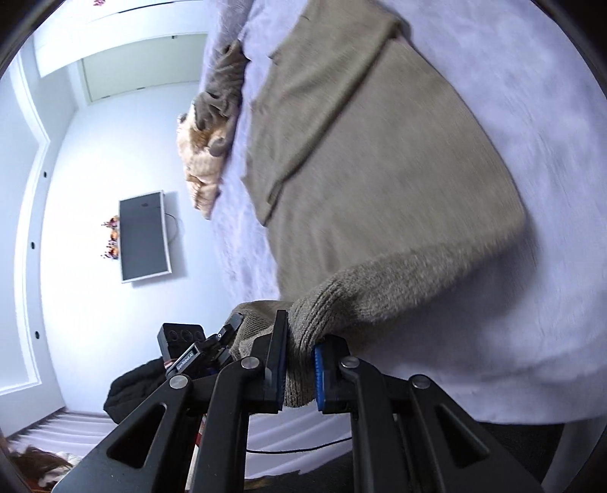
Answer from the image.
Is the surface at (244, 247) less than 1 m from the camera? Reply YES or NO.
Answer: YES
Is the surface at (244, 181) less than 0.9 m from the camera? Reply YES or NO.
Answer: YES
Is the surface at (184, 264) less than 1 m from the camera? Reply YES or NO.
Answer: NO
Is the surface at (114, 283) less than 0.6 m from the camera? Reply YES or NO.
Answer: NO
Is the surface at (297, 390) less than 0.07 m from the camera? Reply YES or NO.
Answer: NO
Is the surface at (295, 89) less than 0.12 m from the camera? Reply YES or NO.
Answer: NO
